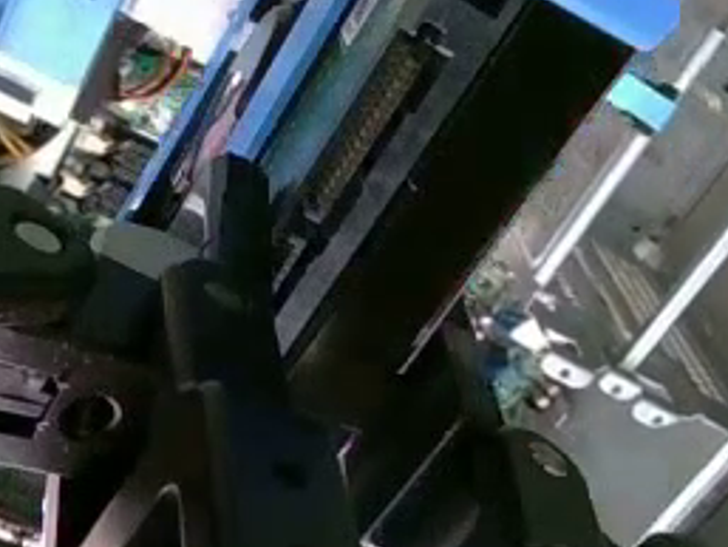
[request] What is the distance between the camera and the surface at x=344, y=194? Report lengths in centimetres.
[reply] 14.0 centimetres
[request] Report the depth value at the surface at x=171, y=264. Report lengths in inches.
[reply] 5.0 inches
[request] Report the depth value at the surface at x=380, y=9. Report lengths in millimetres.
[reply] 148 millimetres
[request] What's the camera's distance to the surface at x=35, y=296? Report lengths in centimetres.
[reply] 10.6 centimetres
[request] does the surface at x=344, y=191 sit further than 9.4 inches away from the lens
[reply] no
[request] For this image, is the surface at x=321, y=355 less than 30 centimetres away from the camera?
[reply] yes
